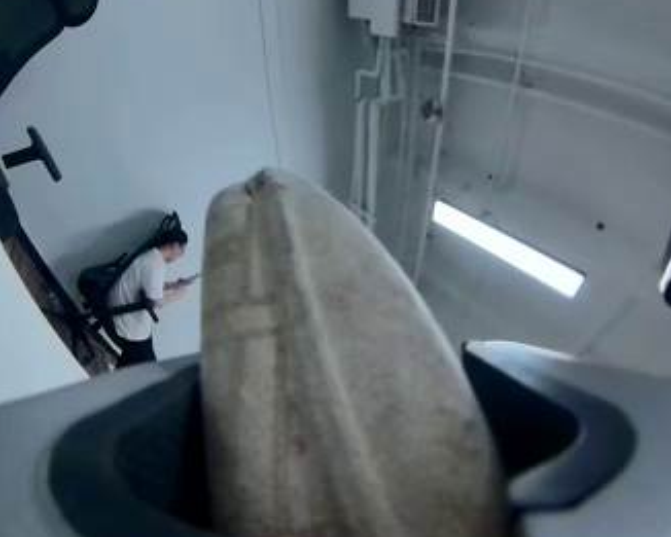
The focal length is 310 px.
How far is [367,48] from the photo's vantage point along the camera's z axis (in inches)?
83.01

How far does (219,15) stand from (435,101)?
1.53 metres

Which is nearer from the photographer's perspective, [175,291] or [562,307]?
[175,291]

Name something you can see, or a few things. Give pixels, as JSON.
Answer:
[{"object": "fat beige case", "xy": [348, 437]}]

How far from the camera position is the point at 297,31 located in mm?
1835

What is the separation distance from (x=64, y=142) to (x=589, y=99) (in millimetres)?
3319

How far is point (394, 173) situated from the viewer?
2.96 meters

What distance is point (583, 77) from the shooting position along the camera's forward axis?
134.9 cm

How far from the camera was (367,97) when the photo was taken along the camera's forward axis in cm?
211.1

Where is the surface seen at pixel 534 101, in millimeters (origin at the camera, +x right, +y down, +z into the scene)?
(1491, -1171, 1819)

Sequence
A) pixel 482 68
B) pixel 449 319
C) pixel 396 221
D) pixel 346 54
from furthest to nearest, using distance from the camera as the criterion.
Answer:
1. pixel 449 319
2. pixel 396 221
3. pixel 346 54
4. pixel 482 68

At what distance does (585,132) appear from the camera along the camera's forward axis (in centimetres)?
166.0

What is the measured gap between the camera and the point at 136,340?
1816 millimetres

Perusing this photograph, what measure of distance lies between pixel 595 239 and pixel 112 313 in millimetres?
3447

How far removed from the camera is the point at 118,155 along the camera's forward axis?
1.63 m

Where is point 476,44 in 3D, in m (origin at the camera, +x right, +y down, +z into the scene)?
(1.039, -1.578, 1.725)

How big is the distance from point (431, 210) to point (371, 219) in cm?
56.8
